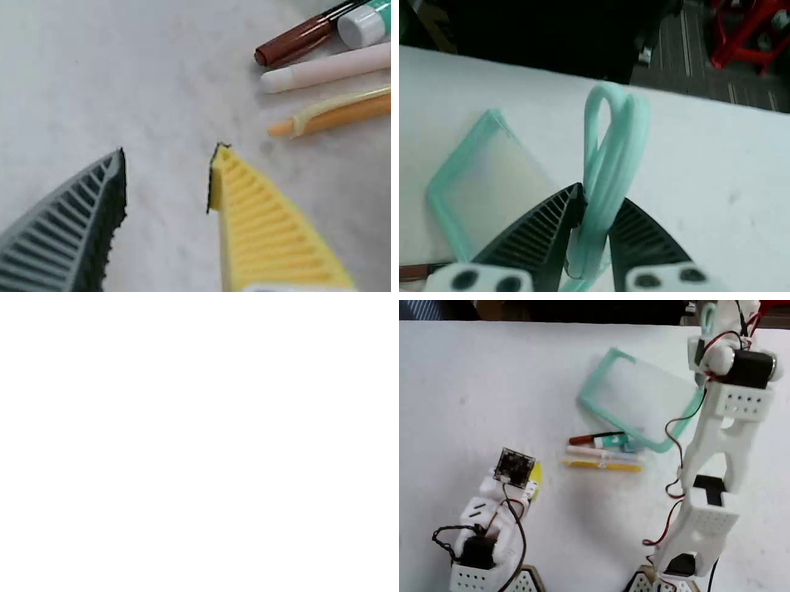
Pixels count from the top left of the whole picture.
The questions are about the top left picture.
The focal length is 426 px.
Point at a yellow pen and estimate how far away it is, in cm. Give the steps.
Position in the image: (366, 106)
Endpoints: (359, 93), (366, 119)
Apparent size = √((366 - 359)² + (119 - 93)²) = 27 px
True size ≈ 1.2 cm
Depth = focal length × true size / apparent size = 426 × 1.2 / 27 = 18.9 cm
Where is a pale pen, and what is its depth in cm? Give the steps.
Position in the image: (338, 66)
Endpoints: (357, 49), (362, 74)
Apparent size = √((362 - 357)² + (74 - 49)²) = 25 px
True size ≈ 1.2 cm
Depth = focal length × true size / apparent size = 426 × 1.2 / 25 = 20.4 cm
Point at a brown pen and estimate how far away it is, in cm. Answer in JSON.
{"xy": [305, 34], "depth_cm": 21.6}
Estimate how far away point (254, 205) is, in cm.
10.9
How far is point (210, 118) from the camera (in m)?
0.215
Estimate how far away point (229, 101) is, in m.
0.219
